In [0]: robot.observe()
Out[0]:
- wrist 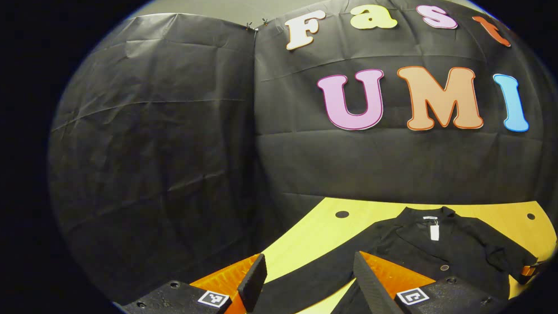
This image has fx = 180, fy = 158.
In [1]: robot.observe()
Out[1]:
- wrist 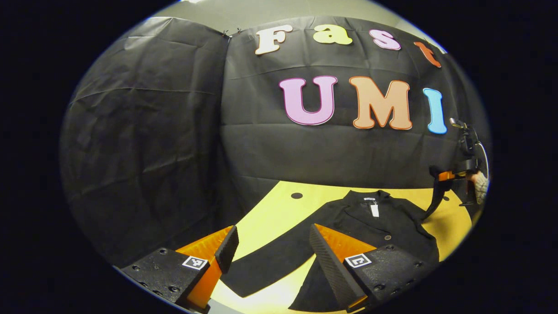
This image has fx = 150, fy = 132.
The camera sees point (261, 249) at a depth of 31.4 centimetres.
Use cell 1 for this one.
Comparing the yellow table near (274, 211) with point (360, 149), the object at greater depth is point (360, 149).
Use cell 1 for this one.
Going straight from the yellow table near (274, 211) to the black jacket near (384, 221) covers 41.0 centimetres.
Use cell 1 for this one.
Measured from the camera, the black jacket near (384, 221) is 36.4 centimetres away.
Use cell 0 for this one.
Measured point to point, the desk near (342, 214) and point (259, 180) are 58.3 centimetres apart.
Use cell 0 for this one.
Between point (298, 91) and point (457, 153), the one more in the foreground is point (457, 153).
